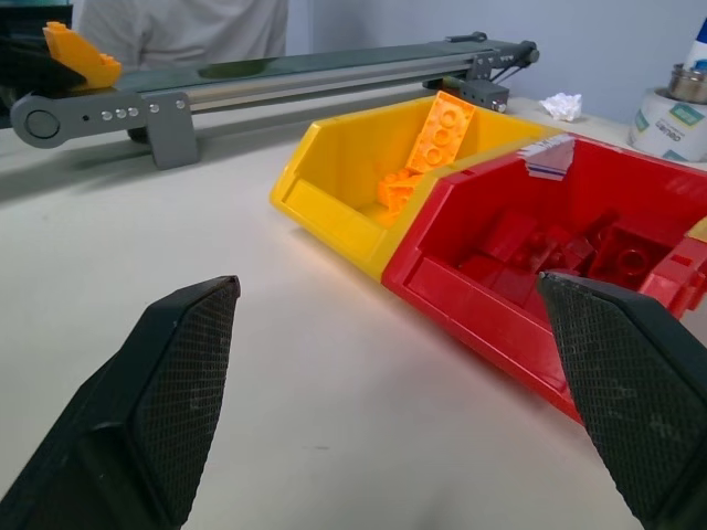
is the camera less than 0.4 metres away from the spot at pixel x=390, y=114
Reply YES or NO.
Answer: YES
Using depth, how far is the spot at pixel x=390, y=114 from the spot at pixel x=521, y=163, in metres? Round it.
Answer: They're about 0.12 metres apart.
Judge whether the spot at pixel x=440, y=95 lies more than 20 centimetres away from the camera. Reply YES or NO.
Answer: YES
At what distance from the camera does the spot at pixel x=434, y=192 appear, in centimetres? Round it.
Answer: About 23 centimetres.
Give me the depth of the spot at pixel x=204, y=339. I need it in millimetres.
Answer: Approximately 80 millimetres.
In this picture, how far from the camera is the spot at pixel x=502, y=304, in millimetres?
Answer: I'd estimate 199 millimetres.
